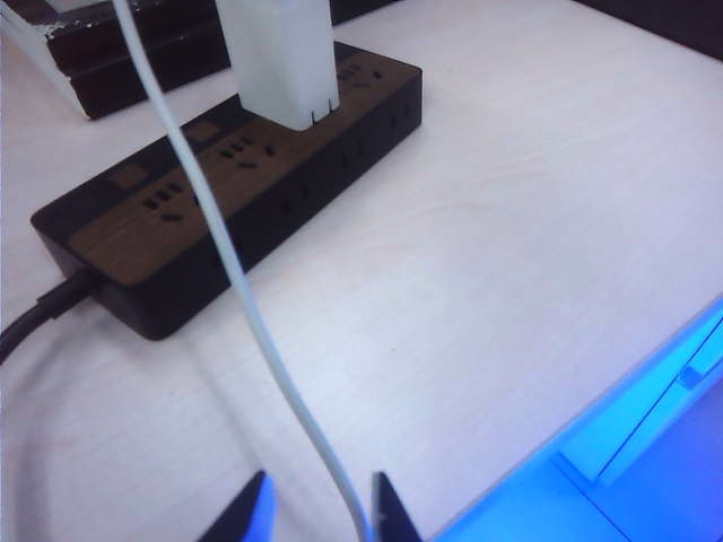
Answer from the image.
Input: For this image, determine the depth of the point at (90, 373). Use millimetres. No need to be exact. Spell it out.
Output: one hundred ninety-four millimetres
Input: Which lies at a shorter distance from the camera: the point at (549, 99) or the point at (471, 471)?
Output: the point at (471, 471)
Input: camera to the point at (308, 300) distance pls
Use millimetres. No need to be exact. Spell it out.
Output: two hundred thirteen millimetres
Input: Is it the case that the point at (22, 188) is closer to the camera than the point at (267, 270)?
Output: no
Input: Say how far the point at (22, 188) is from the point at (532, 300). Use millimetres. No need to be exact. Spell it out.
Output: two hundred sixty-three millimetres
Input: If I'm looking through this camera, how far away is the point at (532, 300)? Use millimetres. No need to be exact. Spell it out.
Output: two hundred nine millimetres
